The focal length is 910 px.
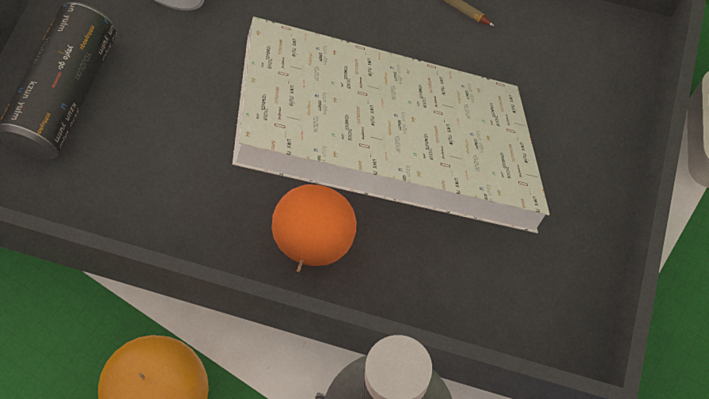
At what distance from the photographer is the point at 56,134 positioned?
2.474 feet

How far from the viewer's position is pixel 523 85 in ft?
2.680

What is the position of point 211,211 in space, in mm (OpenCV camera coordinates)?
(-120, 10, 765)

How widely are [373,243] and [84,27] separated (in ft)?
1.015

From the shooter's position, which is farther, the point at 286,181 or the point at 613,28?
the point at 613,28

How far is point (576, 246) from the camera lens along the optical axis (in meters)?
0.753

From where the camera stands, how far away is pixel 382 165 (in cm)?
65.7

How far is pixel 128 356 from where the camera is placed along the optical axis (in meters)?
0.647

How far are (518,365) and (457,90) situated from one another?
241mm

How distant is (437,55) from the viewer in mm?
830

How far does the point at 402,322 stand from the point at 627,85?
0.992 feet

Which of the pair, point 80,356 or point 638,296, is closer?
point 638,296

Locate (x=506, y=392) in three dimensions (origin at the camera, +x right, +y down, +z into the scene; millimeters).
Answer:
(115, 146, 692)

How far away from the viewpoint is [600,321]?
727 millimetres

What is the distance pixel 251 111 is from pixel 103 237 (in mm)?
147

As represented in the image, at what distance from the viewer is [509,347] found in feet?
2.354

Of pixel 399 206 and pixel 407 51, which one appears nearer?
pixel 399 206

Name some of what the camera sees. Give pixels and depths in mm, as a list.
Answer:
- book (386, 127): 692 mm
